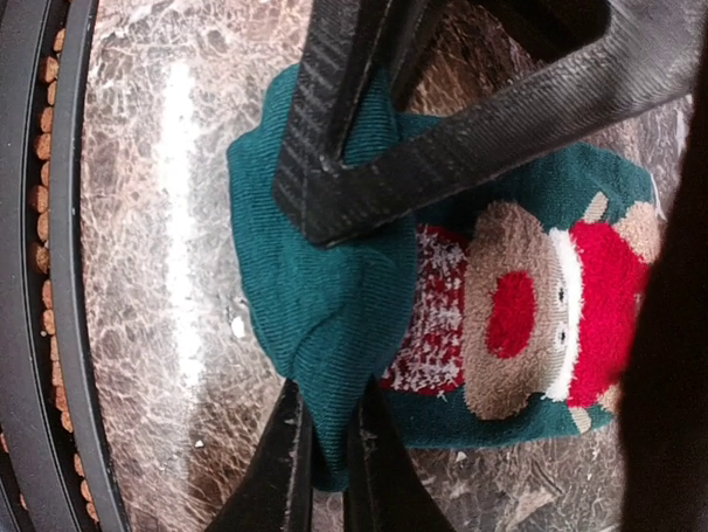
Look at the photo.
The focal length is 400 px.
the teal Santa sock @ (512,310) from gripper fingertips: 0.05 m.
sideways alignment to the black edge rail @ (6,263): Left by 0.09 m.
